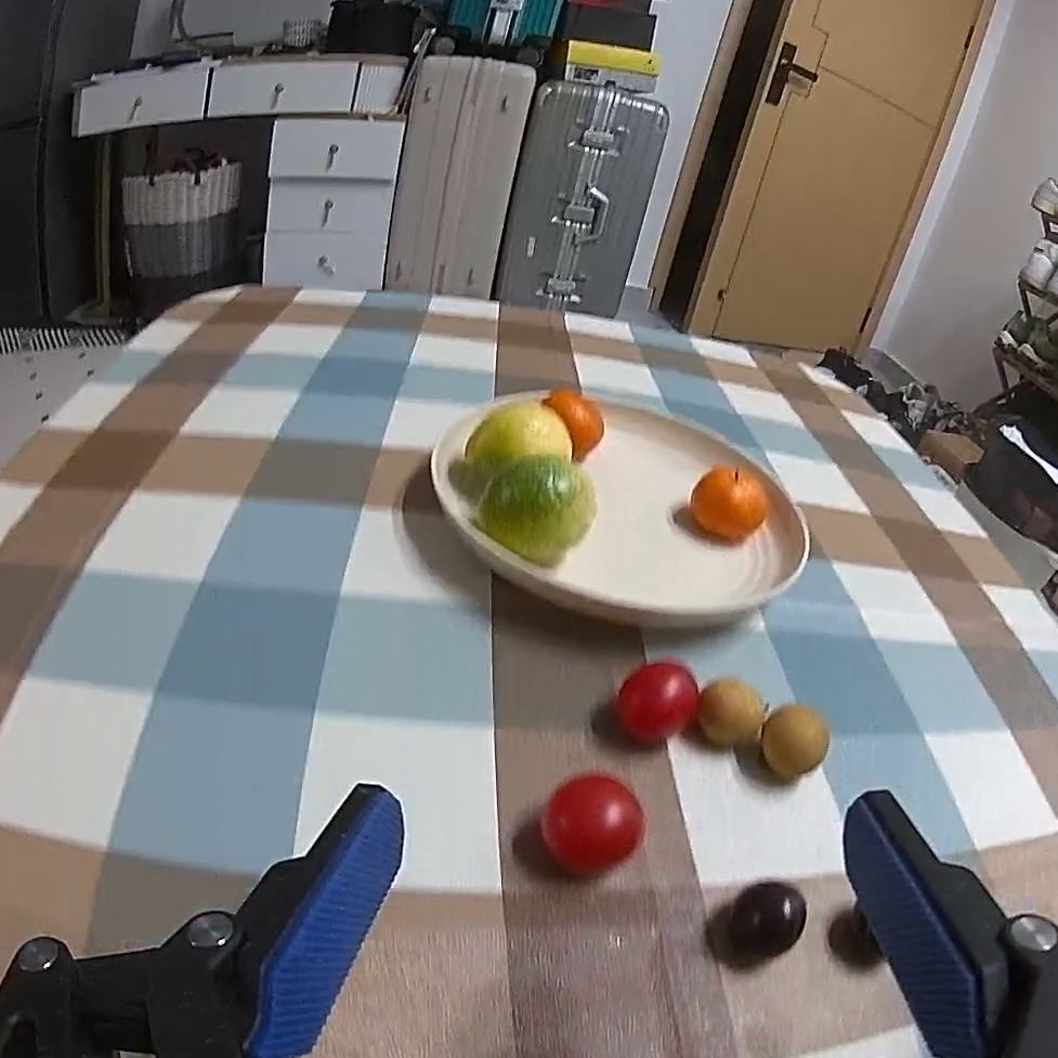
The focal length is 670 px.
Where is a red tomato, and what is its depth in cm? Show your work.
Position in the image: (593, 822)
Edges: (548, 853), (635, 793)
Span in the image = √((635 - 548)² + (853 - 793)²) = 106 px
Physical span ≈ 4.0 cm
Depth = focal length · physical span / span in the image = 670 · 4.0 / 106 = 25.3 cm
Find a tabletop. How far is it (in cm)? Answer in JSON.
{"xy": [154, 628], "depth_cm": 27.7}
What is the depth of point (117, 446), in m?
0.368
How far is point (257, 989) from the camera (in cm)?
6.4
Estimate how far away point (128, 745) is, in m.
0.228
